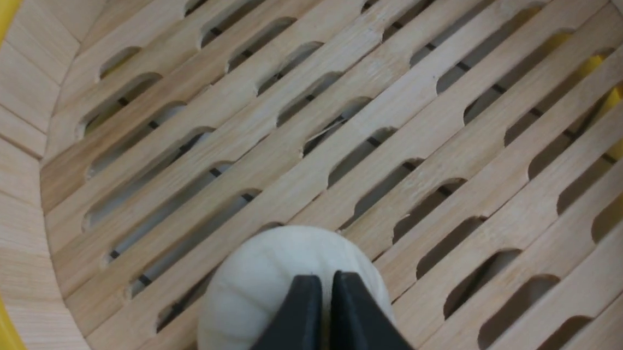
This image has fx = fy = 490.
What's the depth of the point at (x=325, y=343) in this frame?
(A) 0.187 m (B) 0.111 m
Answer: B
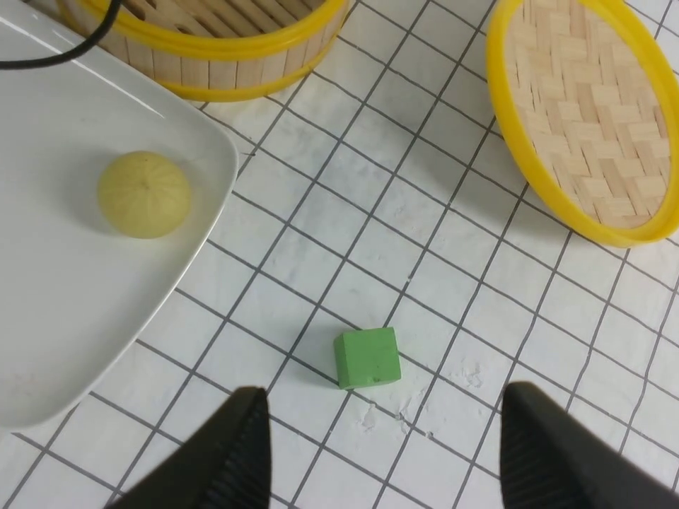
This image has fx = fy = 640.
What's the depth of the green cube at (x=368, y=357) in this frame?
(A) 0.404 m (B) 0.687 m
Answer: A
